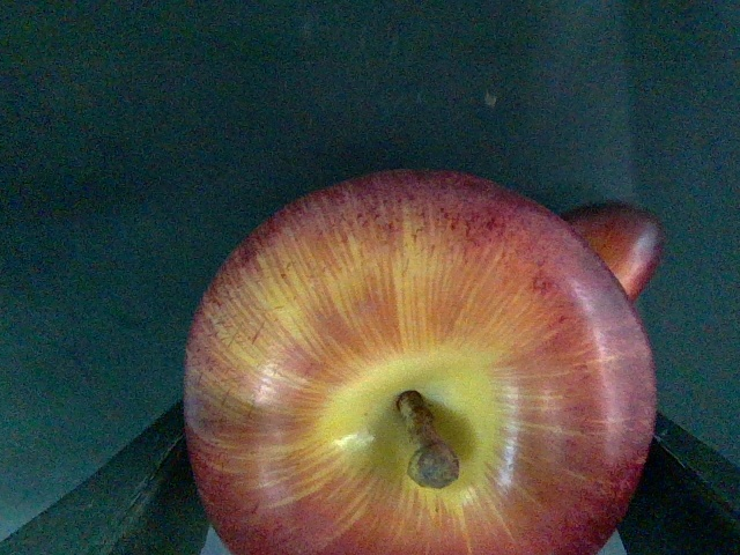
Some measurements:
Teleop question: on the wrist feed, do I drive up or down to aim at the apple seen at x=420, y=376? Use a full sentence.
Answer:
Pointing the TCP at the apple seen at x=420, y=376 means moving it in the image up.
